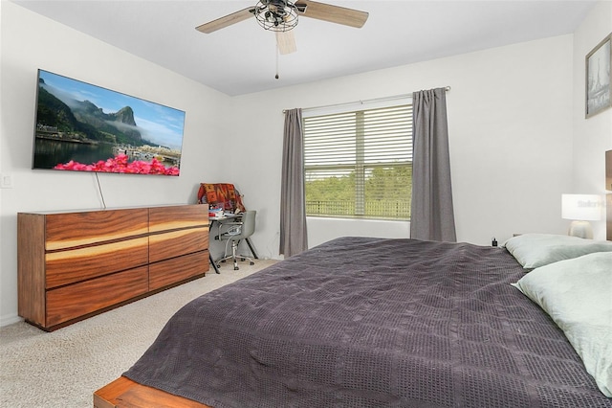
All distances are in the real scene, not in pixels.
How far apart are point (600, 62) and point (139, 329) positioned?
14.8ft

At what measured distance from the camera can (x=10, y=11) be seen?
8.53 ft

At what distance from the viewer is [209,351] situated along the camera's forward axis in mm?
1133

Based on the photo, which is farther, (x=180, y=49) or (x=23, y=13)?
(x=180, y=49)

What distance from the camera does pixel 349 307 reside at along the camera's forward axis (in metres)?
1.19

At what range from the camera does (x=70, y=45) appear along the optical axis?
3.01 meters

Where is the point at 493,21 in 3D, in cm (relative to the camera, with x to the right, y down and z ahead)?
(179, -173, 289)

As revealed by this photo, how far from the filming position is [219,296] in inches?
51.6

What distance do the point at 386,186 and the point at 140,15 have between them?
3272mm

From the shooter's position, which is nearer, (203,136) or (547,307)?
(547,307)

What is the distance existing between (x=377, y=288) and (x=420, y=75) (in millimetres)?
3269

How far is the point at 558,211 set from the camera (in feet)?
10.5

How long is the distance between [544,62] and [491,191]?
1.43 metres

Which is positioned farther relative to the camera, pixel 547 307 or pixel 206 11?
pixel 206 11

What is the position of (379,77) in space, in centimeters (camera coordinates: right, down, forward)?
(97, -167, 401)

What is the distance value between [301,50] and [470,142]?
2227mm

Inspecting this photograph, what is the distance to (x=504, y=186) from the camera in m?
3.41

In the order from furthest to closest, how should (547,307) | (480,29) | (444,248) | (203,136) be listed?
(203,136) > (480,29) > (444,248) > (547,307)

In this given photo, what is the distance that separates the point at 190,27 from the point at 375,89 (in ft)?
7.60

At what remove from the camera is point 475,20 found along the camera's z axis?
287cm

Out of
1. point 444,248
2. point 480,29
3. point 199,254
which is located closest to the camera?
point 444,248

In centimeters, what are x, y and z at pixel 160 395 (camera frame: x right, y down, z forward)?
(-54, 71, 112)

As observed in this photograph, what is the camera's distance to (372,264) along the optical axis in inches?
73.8
